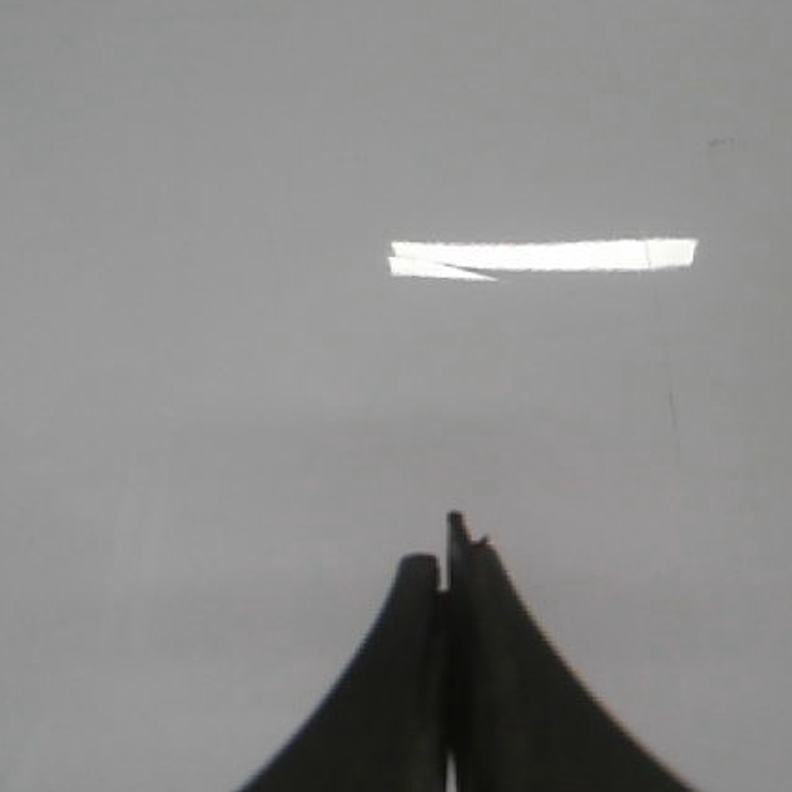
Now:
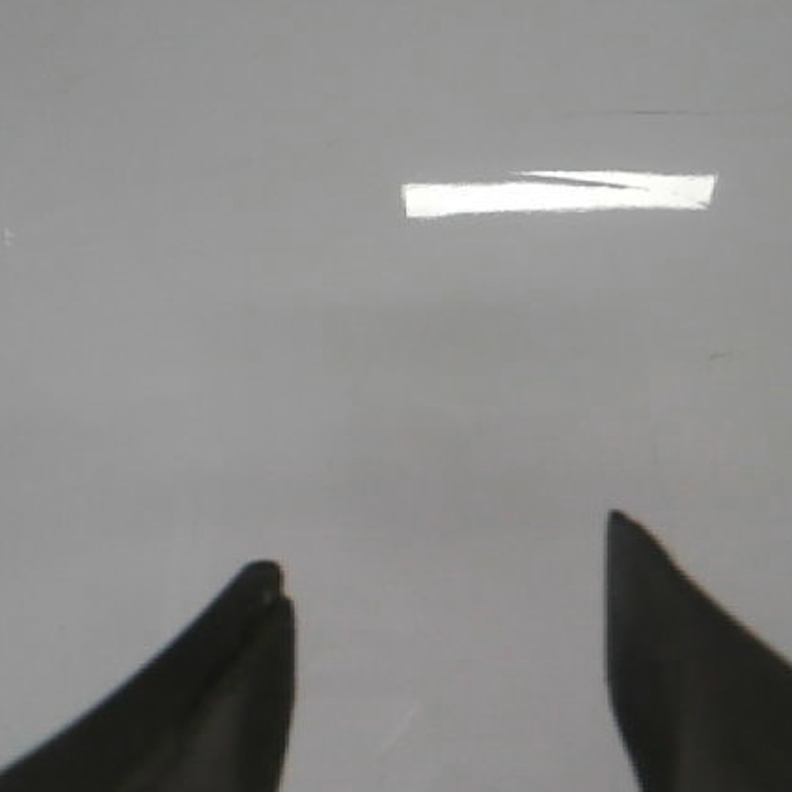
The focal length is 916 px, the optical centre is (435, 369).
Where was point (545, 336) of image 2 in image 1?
[523, 119]
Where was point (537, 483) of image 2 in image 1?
[513, 291]
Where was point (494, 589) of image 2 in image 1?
[462, 418]
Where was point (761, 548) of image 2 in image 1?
[770, 368]
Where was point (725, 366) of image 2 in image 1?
[728, 153]
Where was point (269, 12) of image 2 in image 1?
out of view
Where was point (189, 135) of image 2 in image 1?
out of view
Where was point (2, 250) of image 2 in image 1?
out of view
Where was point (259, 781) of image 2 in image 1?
on the gripper
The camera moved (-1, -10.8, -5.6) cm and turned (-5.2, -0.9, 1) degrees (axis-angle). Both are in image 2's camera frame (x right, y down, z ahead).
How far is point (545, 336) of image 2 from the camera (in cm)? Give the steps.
Same point in image 1: (523, 119)
Lens distortion: small
Without the rotation = (523, 119) rotated by (5.2, 0.9, -1) degrees = (535, 25)
Shift in y = 25 - 336 = -311 px
Pixels from centre = 25 - 369 = -344 px
Depth = (focal length * move down - pixels from centre * move ahead) / shift = (916 * (-10.8) - (-344) * (-5.6)) / (-311) = (-9892.8 - 1926.4) / (-311) = -11819.2 / (-311) = 38.0 cm
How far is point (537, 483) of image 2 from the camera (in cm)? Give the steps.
Same point in image 1: (513, 291)
Lens distortion: small
Without the rotation = (513, 291) rotated by (5.2, 0.9, -1) degrees = (526, 205)
Shift in y = 205 - 483 = -278 px
Pixels from centre = 205 - 369 = -164 px
Depth = (focal length * move down - pixels from centre * move ahead) / shift = (916 * (-10.8) - (-164) * (-5.6)) / (-278) = (-9892.8 - 918.4) / (-278) = -10811.2 / (-278) = 38.9 cm
